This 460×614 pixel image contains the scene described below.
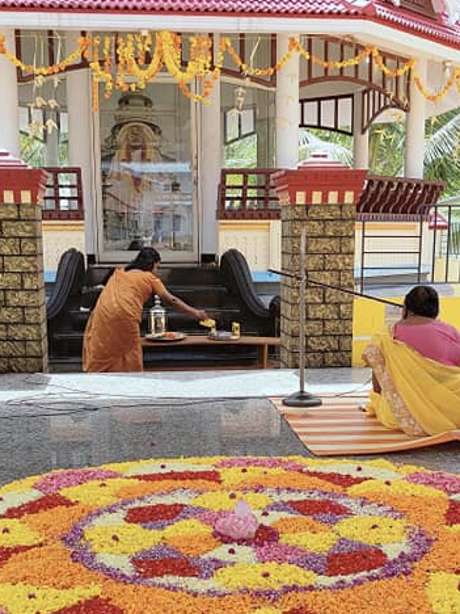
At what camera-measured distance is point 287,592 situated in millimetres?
3259

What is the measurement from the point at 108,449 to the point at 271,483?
118cm

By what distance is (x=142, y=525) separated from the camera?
13.1 feet

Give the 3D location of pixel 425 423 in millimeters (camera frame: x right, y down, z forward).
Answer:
(1127, 669, 5669)

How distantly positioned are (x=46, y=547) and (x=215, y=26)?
9221 millimetres

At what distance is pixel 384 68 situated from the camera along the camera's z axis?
43.6ft

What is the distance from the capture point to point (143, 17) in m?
11.9

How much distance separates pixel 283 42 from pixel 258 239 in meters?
2.41

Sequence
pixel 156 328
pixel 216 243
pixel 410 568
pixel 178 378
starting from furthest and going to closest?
pixel 216 243 → pixel 156 328 → pixel 178 378 → pixel 410 568

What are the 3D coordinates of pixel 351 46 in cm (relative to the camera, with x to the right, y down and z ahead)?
(159, -335, 1343)

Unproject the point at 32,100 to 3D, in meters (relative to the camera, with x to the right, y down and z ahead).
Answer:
(-2.83, -2.92, 14.69)

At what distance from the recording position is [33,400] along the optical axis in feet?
23.0

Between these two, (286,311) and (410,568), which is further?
(286,311)

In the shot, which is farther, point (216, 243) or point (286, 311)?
point (216, 243)

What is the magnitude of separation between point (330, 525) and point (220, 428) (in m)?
2.07

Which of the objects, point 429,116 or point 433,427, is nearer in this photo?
point 433,427

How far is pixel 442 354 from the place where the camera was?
19.5 feet

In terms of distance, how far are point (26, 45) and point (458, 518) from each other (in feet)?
37.5

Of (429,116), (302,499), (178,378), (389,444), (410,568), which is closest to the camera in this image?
(410,568)

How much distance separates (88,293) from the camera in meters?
11.8

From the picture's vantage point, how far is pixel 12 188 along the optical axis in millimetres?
8362

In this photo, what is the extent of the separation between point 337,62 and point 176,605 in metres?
11.6

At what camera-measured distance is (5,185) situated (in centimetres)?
836
